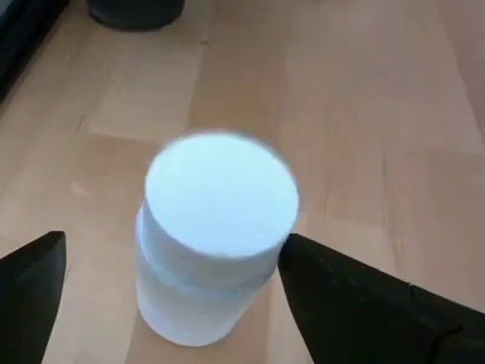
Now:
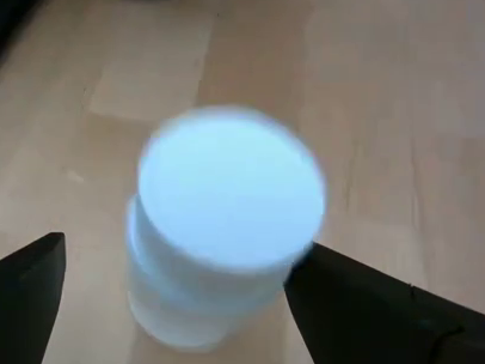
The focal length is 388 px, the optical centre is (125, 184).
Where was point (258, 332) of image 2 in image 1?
[248, 321]
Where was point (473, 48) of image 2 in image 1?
[434, 68]
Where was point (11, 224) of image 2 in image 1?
[24, 233]
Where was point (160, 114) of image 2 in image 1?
[155, 133]
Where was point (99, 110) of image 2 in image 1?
[101, 131]
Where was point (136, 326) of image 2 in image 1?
[138, 319]
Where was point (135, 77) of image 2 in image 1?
[132, 101]
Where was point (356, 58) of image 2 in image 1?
[330, 79]
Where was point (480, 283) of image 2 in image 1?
[445, 273]
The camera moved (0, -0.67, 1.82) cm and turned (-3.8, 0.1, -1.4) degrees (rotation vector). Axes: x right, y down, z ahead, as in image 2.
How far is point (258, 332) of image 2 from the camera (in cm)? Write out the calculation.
Match in image 1: (248, 321)
Lens distortion: small
With the camera's turn undone = (248, 321) rotated by (3.8, -0.1, 1.4) degrees = (242, 295)
Parallax in y = 295 − 332 = -37 px
Pixels from centre = 295 − 184 = 111 px
Depth = (focal length × move down − pixels from centre × move ahead) / parallax = (388 × (-0.67) − 111 × 1.82) / (-37) = (-259.96 − 202.02) / (-37) = -461.98 / (-37) = 12.5 cm
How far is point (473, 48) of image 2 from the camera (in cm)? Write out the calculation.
Match in image 1: (434, 68)
Lens distortion: too large to triangulate
Estimated depth ≈ 19.8 cm
